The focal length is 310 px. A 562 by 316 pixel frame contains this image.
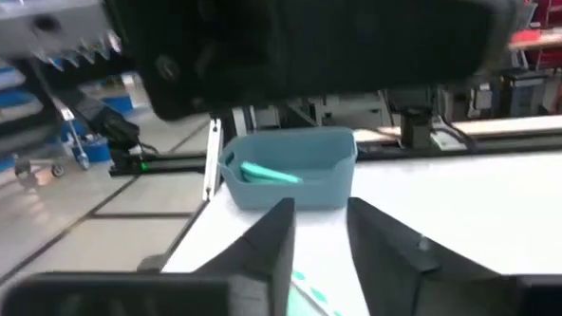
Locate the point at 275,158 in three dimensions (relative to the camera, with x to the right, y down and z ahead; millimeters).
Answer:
(-9, 2, 537)

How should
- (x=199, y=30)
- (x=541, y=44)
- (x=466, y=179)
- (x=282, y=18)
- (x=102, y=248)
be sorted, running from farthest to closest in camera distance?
(x=541, y=44) > (x=102, y=248) > (x=466, y=179) > (x=199, y=30) > (x=282, y=18)

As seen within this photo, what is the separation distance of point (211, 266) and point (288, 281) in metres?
0.031

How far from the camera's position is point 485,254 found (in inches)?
12.66

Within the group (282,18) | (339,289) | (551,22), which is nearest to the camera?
(282,18)

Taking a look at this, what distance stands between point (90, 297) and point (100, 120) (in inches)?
25.63

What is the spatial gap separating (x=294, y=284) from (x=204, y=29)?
29.3 centimetres

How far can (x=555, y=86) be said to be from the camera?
2.463 m

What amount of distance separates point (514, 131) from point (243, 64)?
675 millimetres

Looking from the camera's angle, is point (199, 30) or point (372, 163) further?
point (372, 163)

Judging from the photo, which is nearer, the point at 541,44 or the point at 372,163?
the point at 372,163

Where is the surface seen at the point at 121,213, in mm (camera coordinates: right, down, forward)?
(-1139, 395, 2224)

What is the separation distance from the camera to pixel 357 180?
1.655 feet

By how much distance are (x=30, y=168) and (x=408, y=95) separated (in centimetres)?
348.2

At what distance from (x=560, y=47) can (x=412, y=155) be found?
3157 mm

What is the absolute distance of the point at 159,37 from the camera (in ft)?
0.260

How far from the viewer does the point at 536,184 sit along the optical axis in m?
0.422

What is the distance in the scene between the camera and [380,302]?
2.97 inches

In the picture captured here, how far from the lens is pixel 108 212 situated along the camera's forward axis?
226.5 cm

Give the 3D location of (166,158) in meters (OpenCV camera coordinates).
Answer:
(-0.253, 0.000, 0.686)

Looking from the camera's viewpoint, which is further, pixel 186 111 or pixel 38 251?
pixel 38 251

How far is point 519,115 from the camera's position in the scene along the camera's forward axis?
248.5 cm

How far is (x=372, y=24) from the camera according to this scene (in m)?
0.050
